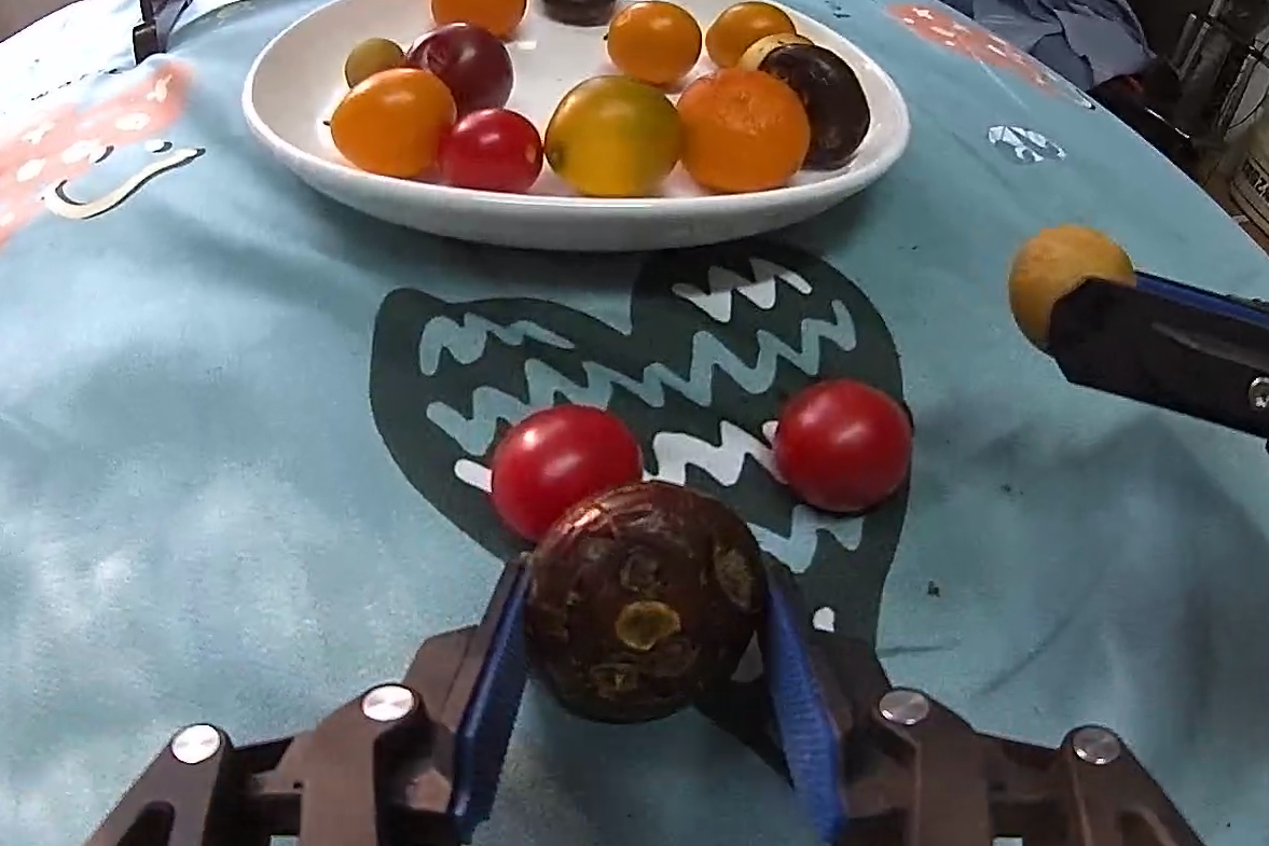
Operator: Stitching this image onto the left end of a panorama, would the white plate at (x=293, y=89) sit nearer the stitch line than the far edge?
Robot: no
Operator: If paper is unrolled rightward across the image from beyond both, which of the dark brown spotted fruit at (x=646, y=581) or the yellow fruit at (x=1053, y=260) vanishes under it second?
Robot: the yellow fruit
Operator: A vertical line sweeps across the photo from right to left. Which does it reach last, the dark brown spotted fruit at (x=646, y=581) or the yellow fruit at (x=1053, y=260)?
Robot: the dark brown spotted fruit
